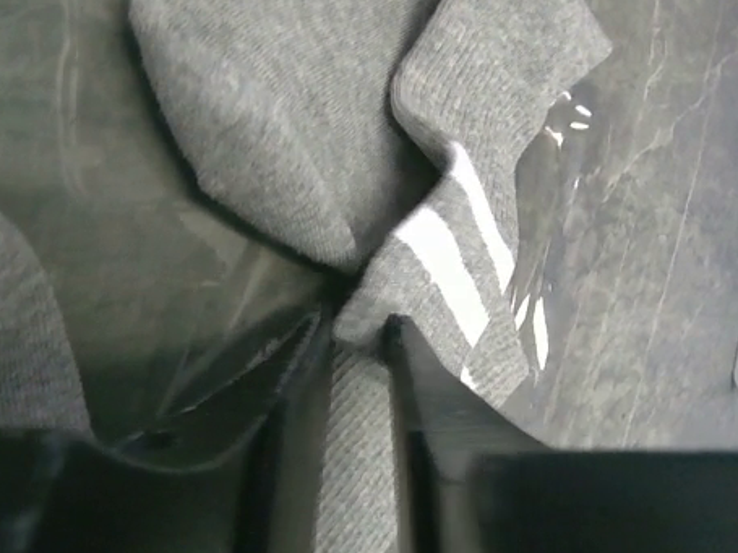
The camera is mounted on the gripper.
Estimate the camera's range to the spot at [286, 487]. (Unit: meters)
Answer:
0.105
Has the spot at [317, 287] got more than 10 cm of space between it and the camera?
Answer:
Yes.
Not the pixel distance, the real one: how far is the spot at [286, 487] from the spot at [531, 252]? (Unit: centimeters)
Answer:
17.2
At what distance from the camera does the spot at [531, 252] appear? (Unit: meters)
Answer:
0.252
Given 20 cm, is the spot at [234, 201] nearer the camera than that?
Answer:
Yes.
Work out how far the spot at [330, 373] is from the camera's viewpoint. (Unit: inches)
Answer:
6.2
